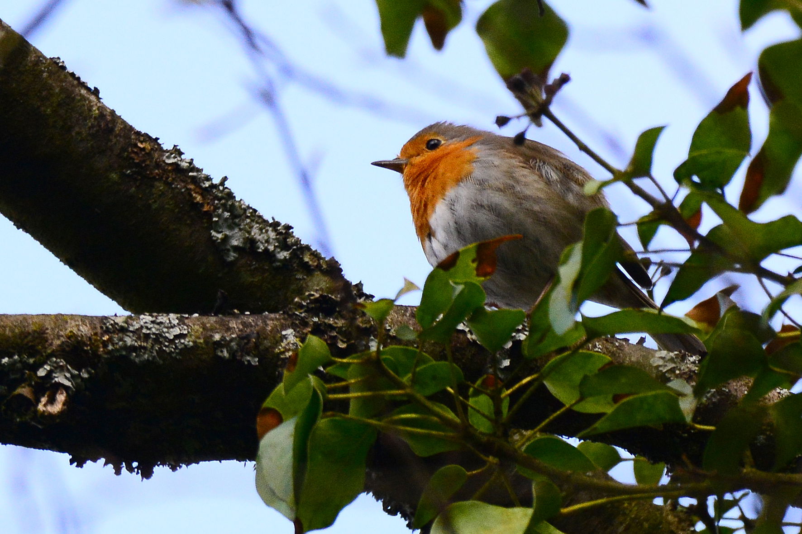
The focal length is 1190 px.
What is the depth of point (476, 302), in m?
0.215
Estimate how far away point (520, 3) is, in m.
0.206
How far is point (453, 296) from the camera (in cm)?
21.4
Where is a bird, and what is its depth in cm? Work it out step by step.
Pixel: (511, 204)
Endpoints: (405, 144), (703, 346)
Span in the image = sqrt((703 - 405)^2 + (346 - 144)^2) = 360 px
Physical span ≈ 12.0 cm
Depth = focal length * physical span / span in the image = 1190 * 12.0 / 360 = 39.7 cm
